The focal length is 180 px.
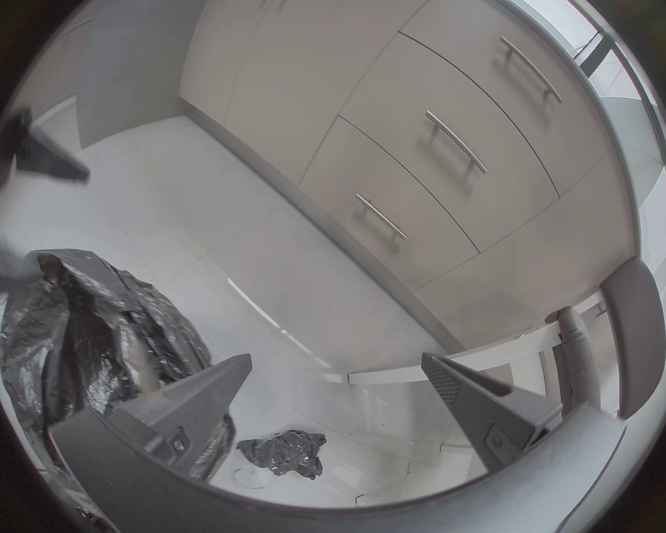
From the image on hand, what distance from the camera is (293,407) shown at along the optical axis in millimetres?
307

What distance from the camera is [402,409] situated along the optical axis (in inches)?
16.56

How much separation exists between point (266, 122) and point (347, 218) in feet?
1.174

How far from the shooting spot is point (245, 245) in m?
0.432

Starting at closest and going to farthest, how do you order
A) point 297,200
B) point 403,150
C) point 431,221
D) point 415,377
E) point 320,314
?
point 415,377 < point 403,150 < point 431,221 < point 320,314 < point 297,200

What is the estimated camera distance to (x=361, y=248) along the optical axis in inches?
21.93

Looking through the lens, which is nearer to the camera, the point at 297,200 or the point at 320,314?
the point at 320,314

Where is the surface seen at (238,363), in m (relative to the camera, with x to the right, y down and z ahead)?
(-0.044, 0.045, 0.070)

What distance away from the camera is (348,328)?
0.473 metres

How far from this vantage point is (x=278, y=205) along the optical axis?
56.2 centimetres

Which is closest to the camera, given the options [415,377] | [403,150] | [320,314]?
[415,377]

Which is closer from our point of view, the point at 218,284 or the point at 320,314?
the point at 218,284

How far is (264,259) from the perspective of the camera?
444 millimetres

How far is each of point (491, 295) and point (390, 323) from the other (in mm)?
316

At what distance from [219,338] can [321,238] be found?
41.3cm

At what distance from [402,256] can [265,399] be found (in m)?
0.461

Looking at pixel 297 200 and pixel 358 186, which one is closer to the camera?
pixel 358 186

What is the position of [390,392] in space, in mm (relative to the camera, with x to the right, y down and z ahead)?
(161, 357, 433)

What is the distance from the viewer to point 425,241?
40.5 centimetres

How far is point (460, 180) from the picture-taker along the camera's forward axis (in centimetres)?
29.0

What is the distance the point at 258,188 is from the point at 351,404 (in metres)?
0.689

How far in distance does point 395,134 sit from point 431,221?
0.202 m

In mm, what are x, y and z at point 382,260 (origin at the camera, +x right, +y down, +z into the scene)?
(137, -16, 496)
